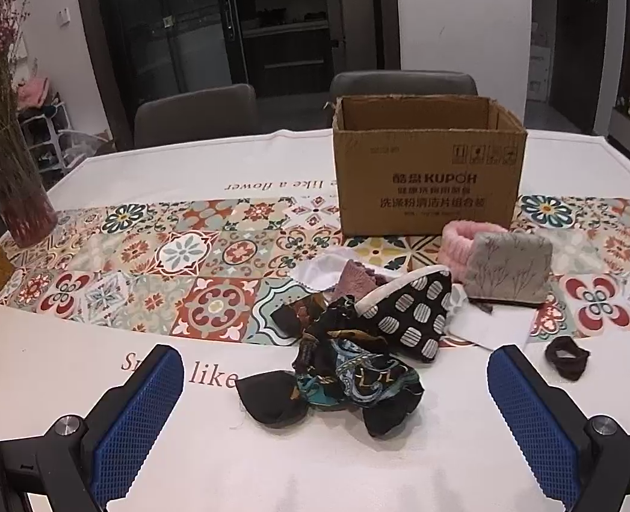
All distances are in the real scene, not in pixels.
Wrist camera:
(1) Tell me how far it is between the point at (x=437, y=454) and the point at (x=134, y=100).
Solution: 214.8 cm
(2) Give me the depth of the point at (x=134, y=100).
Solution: 177.6 cm
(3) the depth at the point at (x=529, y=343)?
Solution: 32.3 cm
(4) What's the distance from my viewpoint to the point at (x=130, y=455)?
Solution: 7.6 cm
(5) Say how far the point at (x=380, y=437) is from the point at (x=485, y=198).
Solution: 30.8 cm
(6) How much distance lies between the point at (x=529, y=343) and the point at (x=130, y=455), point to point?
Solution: 36.3 cm
